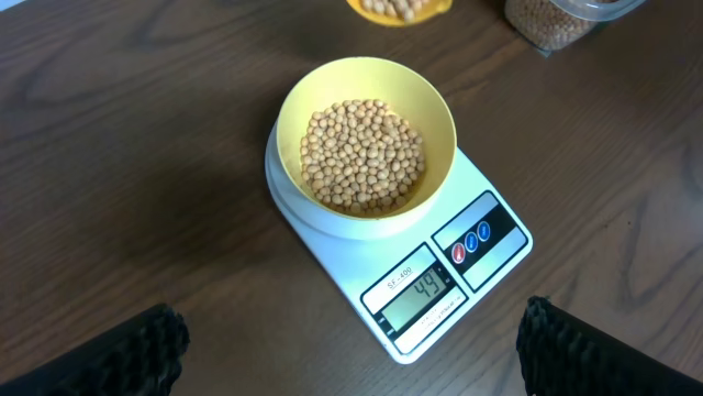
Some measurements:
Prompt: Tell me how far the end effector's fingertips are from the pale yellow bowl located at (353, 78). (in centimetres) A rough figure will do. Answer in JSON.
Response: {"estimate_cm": 21}

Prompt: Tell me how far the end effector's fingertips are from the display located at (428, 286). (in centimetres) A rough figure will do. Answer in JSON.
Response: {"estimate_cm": 19}

